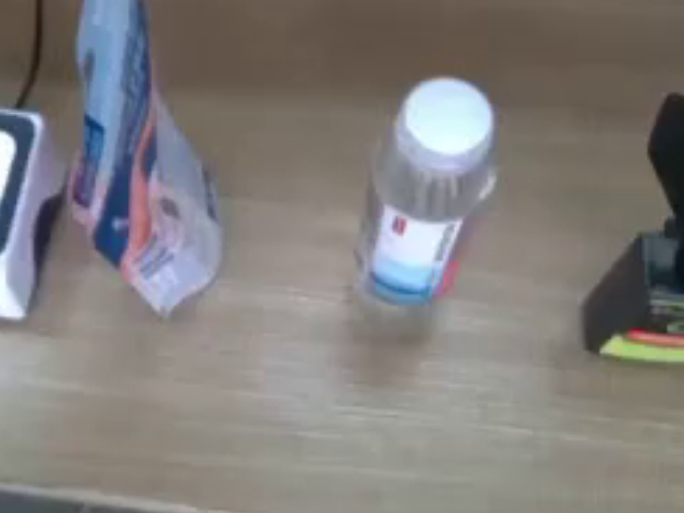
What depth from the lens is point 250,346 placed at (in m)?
0.561

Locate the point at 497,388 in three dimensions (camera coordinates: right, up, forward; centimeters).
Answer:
(9.0, -7.6, 56.6)

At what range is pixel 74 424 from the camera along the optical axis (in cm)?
53.1

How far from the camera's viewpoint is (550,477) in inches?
21.58

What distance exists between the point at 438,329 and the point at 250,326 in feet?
0.376

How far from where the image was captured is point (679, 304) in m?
0.510

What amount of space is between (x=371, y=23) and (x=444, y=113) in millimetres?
268

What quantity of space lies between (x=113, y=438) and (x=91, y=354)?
0.053 m

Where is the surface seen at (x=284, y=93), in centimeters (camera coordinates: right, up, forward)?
(-4.1, 11.5, 63.8)

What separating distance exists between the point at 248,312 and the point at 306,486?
109 millimetres

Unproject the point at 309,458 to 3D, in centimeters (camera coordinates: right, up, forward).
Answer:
(-2.0, -11.5, 53.8)

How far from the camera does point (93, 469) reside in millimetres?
523

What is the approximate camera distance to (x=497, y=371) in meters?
0.570

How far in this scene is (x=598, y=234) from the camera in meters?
0.615

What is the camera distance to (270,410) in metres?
0.547

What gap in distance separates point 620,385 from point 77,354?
0.325 meters

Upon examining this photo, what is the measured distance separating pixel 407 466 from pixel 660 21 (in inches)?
14.97

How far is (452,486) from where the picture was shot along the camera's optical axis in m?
0.541
